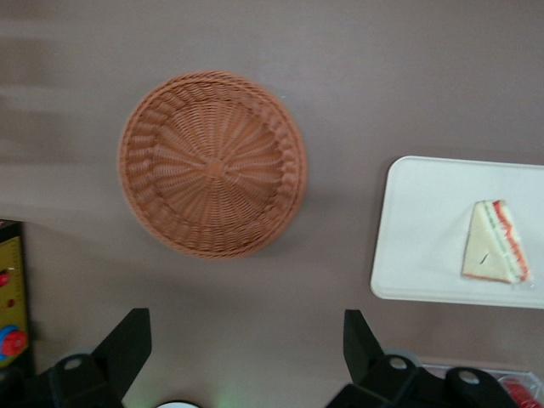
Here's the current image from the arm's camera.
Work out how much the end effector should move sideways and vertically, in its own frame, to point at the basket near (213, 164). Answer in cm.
It's 8.6 cm to the left and 6.0 cm up.
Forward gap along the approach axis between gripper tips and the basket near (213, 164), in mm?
Something like 402 mm.
